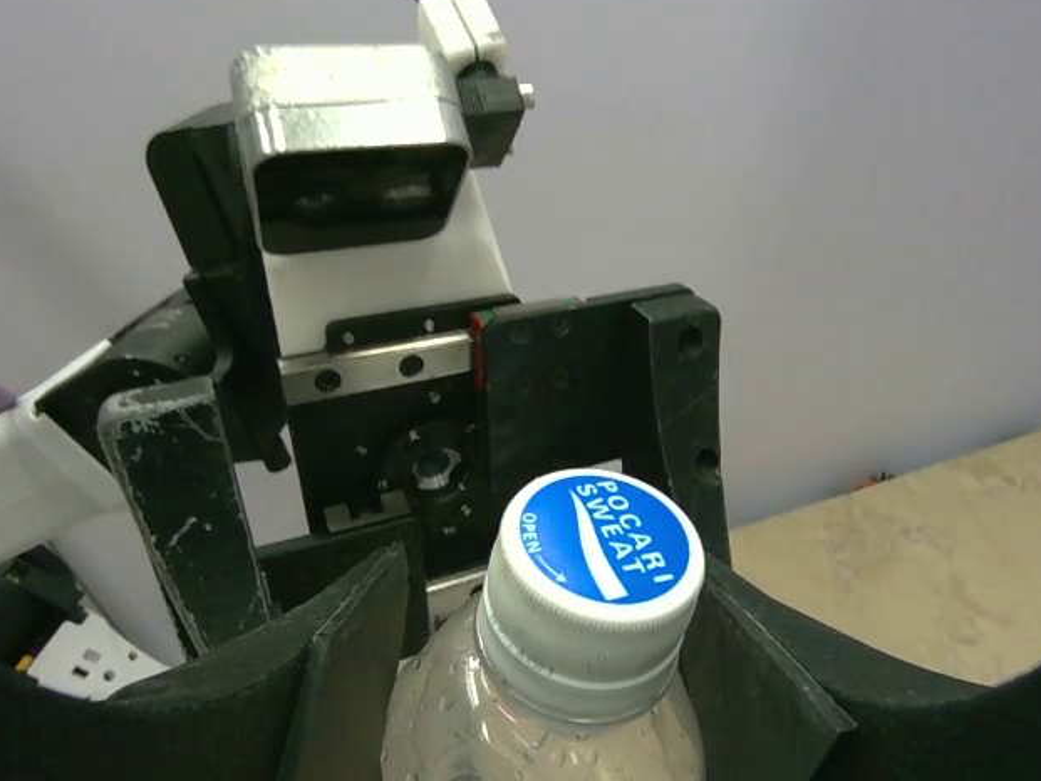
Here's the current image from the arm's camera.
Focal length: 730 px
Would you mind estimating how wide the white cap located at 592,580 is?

Roughly 28 millimetres

